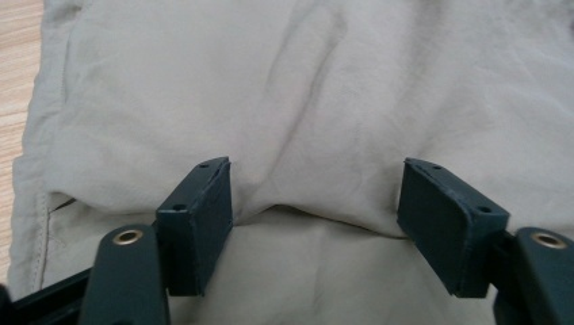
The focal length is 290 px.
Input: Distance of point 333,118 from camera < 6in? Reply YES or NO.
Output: YES
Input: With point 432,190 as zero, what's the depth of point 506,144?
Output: 1.2in
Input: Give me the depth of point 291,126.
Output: 4.6in
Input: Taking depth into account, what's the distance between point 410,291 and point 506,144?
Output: 2.7in
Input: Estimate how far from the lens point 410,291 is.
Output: 3.5in
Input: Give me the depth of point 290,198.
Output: 3.9in
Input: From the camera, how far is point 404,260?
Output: 3.6in
